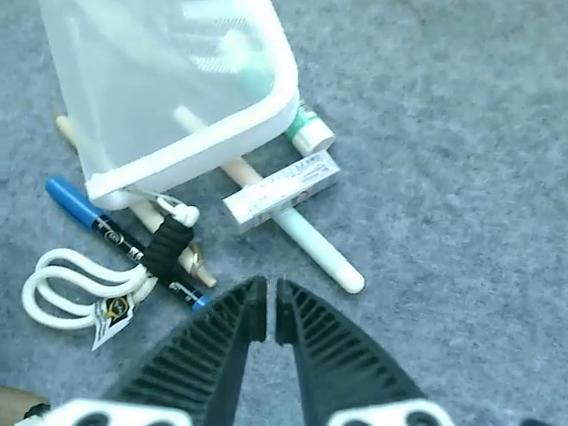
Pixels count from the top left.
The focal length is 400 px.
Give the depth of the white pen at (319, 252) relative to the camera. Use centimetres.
20.2 cm
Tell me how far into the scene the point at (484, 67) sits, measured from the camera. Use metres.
0.210 m
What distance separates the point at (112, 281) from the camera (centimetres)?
22.7 cm
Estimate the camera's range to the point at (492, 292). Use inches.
7.9 in
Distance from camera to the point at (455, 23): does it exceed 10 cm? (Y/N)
Y
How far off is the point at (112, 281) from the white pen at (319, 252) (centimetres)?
12.0 cm
